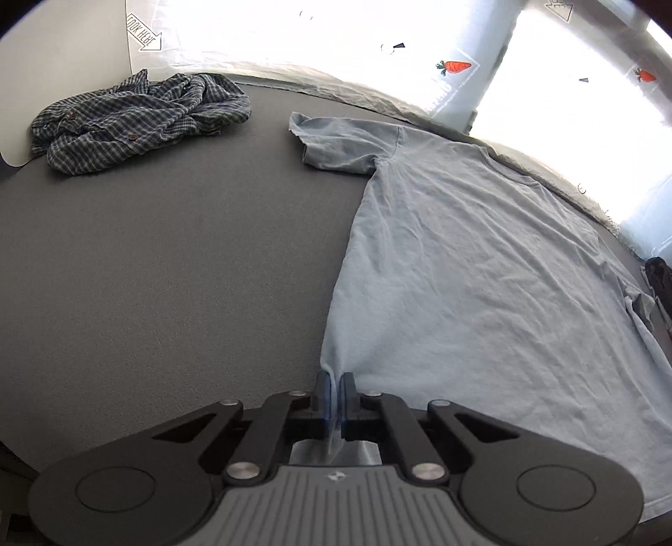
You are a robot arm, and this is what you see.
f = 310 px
**Question:** Find the real distance, not the image one, between the surface at 534,388 and the surface at 241,179. A rough figure will do. Use a full sentence.
**Answer:** The actual distance between the surface at 534,388 and the surface at 241,179 is close to 38 cm.

**Question:** What's the z-distance of the surface at 213,177 from the camera? A rough figure will do. Use a full sentence.
**Answer:** In camera coordinates, the surface at 213,177 has a depth of 33 cm.

**Question:** What's the depth of the surface at 523,106 in this frame? A rough figure will do. Use a full sentence.
**Answer:** The scene depth at the surface at 523,106 is 48 cm.

**Question:** checking depth order, the surface at 226,309 or the surface at 392,148 nearer the camera? Use a full sentence.
**Answer:** In this photo, of the surface at 226,309 and the surface at 392,148, the one closer to the camera is the surface at 226,309.

**Question:** Compare the depth of the surface at 241,179 and the surface at 534,388. Which is farther? Use a full sentence.
**Answer:** Between the surface at 534,388 and the surface at 241,179, the one that lies farther from the camera is the surface at 241,179.

